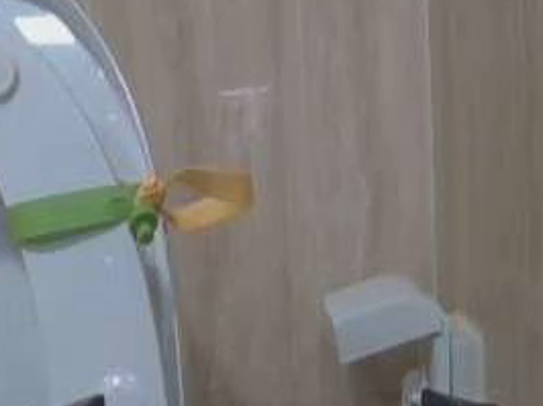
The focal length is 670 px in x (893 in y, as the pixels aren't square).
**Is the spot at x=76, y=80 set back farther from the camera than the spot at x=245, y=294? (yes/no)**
no

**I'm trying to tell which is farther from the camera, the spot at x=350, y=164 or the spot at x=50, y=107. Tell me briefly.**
The spot at x=350, y=164 is more distant.

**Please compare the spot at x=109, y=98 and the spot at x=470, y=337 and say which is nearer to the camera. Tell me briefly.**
The spot at x=109, y=98 is nearer the lens.

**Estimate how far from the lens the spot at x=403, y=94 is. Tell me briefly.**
Somewhere near 757 mm.

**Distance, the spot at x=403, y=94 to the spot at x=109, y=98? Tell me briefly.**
403 mm or so.

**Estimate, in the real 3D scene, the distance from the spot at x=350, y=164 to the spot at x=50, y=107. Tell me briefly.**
About 396 mm.

